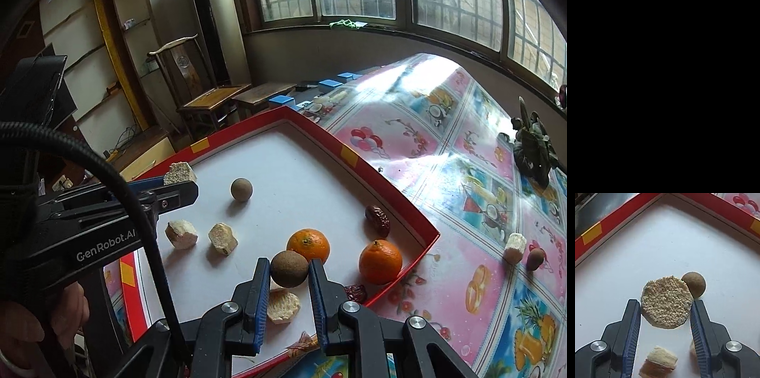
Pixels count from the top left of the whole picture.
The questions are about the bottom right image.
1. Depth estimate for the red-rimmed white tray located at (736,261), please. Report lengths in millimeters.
224 mm.
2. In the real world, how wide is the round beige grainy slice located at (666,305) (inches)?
1.1 in.
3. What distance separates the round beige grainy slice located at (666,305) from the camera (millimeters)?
114 mm.
